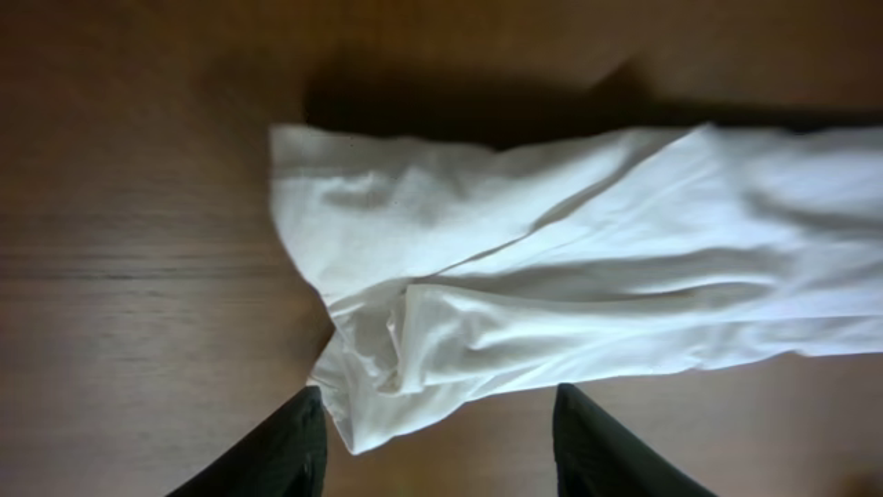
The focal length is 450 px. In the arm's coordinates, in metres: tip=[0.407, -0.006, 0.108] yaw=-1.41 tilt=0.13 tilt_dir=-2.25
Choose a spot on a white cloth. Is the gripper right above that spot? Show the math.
White cloth: at (639, 250)
Going straight down, the gripper lands at: (421, 203)
Error right in the image ≈ 0.103 m
Error up in the image ≈ -0.032 m
Image right, in the arm's axes = (cos(yaw), sin(yaw)) = (cos(-1.41), sin(-1.41)) = (0.160, -0.987)
Image up, in the arm's axes = (-sin(yaw), cos(yaw)) = (0.987, 0.160)
Move = error right × image right + error up × image up = 0.103 × (0.160, -0.987) + (-0.032) × (0.987, 0.160) = (-0.015, -0.107) m
New position = tip + move = (0.407, -0.006) + (-0.015, -0.107) = (0.392, -0.113) m
Length of the move = √((-0.015)² + (-0.107)²) = 0.108 m
Lined up (within 0.02 m)? 0.108 ≥ 0.02, so no
